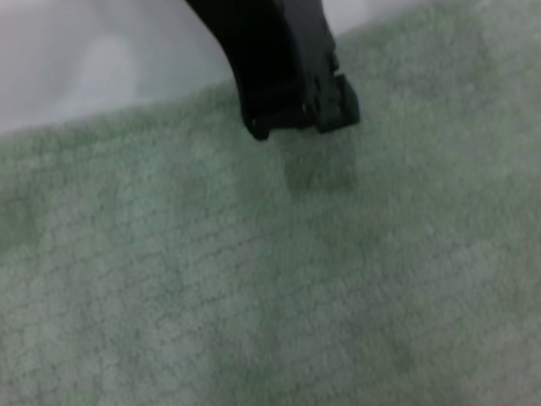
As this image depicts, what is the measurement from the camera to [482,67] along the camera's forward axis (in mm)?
336

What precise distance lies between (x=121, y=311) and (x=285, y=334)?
6.5cm

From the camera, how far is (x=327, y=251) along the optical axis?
0.29 meters

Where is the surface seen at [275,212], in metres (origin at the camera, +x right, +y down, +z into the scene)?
(0.002, 0.004, 0.299)

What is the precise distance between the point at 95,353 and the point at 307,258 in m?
0.09

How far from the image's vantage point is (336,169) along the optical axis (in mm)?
309

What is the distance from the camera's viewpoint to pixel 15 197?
0.28 meters

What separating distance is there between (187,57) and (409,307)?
0.505ft

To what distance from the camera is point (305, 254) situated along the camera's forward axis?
0.962 feet

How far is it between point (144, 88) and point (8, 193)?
0.08 meters

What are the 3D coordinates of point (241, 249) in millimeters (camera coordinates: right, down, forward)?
(-12, 19, 291)

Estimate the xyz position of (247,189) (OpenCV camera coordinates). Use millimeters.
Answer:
(-10, -6, 302)

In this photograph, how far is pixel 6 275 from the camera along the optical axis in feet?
0.91

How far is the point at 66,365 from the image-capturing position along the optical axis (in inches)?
10.51

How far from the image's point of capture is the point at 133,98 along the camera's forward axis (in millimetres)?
321

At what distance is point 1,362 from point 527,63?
26.8cm

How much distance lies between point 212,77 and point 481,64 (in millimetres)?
127

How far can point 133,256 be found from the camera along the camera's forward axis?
0.937ft
